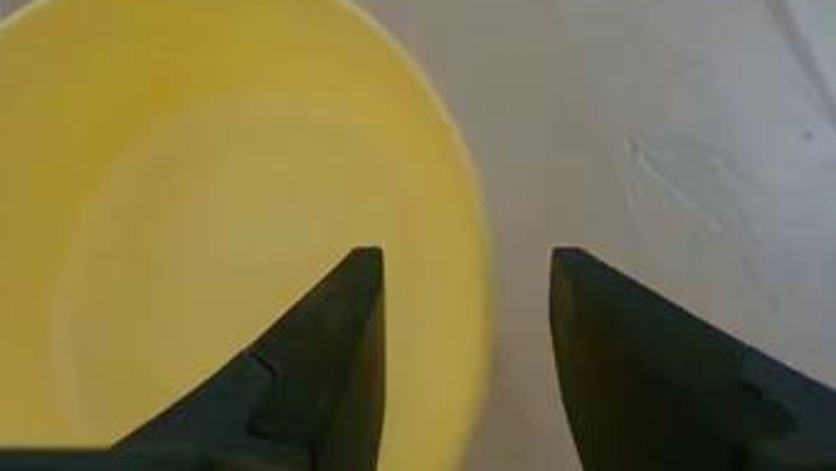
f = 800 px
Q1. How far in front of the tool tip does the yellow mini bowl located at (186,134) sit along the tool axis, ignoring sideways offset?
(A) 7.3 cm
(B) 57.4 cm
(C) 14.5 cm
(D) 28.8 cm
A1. A

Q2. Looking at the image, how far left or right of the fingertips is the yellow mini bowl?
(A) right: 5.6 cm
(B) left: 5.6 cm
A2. B

